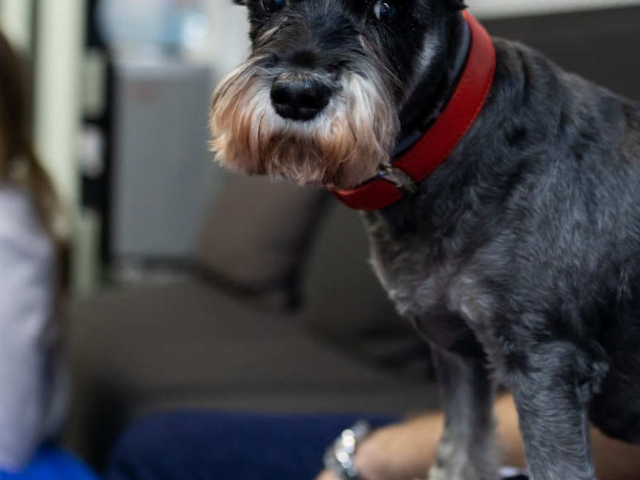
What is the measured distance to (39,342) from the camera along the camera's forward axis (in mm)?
2318

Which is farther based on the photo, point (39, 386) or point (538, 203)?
point (39, 386)

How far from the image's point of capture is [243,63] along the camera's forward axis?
3.38 ft

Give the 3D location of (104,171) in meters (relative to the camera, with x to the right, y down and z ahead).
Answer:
(-1.14, -0.36, 5.95)

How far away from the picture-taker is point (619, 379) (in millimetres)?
1110

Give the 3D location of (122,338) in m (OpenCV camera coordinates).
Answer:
(-0.58, 0.29, 3.30)

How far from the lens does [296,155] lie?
97cm

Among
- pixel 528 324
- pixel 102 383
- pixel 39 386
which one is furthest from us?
pixel 102 383

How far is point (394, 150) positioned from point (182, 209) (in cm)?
494

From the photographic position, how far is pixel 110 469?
214 centimetres

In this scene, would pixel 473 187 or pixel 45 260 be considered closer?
pixel 473 187

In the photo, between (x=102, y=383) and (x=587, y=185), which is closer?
(x=587, y=185)

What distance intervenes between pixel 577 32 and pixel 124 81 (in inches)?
137

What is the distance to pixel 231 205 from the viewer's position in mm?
4192

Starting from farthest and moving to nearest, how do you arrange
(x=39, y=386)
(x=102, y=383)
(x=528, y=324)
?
(x=102, y=383) > (x=39, y=386) > (x=528, y=324)

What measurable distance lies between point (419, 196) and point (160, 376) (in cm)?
187

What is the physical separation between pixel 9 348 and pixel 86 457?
98 centimetres

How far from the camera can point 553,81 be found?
111 cm

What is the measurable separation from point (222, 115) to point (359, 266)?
2.14 m

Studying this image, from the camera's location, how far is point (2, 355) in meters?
2.21

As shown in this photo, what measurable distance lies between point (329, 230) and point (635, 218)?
7.71 ft

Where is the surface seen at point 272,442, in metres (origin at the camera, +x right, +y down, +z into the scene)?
(-0.08, 0.33, 1.86)

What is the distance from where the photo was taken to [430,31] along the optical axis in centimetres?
104
